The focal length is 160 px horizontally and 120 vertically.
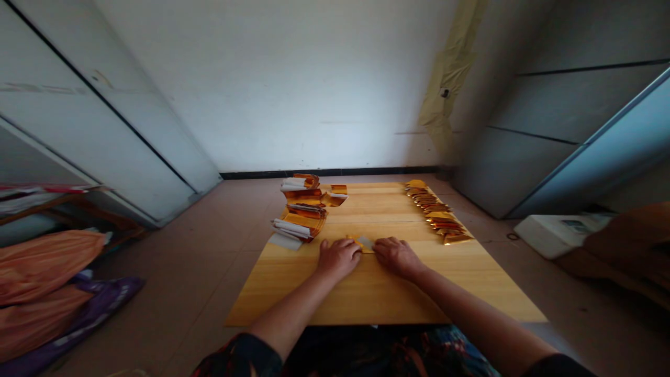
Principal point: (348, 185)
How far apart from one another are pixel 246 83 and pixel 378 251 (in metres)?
1.612

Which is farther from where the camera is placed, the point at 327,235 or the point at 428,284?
the point at 327,235

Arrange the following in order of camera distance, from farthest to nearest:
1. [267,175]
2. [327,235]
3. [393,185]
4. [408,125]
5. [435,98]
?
[267,175], [408,125], [435,98], [393,185], [327,235]

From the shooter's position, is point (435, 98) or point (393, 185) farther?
point (435, 98)

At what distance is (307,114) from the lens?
1.339m

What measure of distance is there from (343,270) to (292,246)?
182 millimetres

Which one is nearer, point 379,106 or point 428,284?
point 428,284

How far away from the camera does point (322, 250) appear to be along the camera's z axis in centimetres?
41.0

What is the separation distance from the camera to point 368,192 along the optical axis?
2.366 feet

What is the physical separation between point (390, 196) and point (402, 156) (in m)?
1.294

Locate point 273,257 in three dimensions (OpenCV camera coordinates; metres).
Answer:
(-0.196, 0.250, 0.433)

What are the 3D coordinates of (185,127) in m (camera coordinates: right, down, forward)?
(-1.338, -0.643, 1.354)

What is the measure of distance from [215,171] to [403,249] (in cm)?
205.5

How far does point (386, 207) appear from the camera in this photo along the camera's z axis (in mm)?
606

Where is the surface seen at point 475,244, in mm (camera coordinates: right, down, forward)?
(350, 213, 451)

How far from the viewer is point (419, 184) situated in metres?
0.738

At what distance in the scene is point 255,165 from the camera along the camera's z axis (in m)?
1.704

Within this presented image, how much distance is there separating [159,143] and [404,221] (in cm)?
177.7

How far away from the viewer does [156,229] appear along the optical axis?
124.6cm

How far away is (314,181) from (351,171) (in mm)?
1333

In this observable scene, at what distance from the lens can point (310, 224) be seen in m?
0.519

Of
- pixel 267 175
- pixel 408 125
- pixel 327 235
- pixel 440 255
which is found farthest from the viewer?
pixel 267 175

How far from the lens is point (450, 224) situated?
52.0 cm
